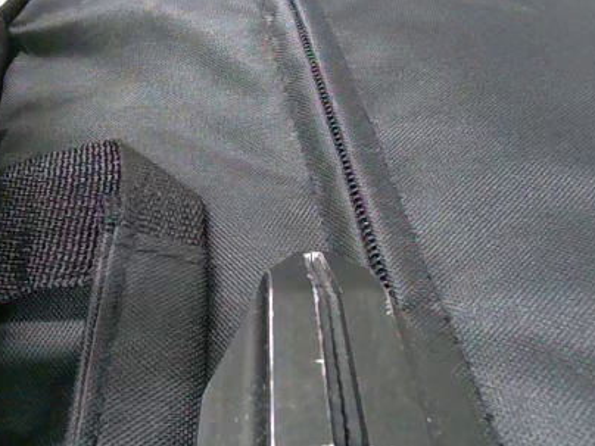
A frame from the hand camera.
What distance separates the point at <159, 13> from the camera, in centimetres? I'd estimate 16.0 centimetres.
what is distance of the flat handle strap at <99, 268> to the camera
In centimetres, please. Maybe 9.7 centimetres.
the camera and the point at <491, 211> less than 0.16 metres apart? yes
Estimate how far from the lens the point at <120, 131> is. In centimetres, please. Roughly 13.5 centimetres.
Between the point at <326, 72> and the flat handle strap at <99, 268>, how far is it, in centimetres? Looks like 6.9 centimetres.
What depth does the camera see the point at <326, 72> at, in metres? Roughly 0.134 metres.
